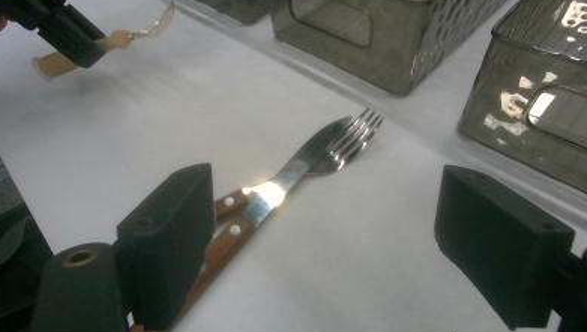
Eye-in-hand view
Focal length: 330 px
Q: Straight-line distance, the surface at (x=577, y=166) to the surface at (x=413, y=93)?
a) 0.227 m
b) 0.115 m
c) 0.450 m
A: b) 0.115 m
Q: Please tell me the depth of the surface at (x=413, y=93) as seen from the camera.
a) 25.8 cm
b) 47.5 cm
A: a) 25.8 cm
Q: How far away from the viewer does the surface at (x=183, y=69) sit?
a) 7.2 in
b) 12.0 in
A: b) 12.0 in
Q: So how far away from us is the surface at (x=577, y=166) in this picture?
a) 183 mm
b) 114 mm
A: a) 183 mm
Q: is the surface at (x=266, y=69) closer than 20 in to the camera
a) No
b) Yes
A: b) Yes
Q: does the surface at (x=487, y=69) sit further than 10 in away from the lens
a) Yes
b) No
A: b) No
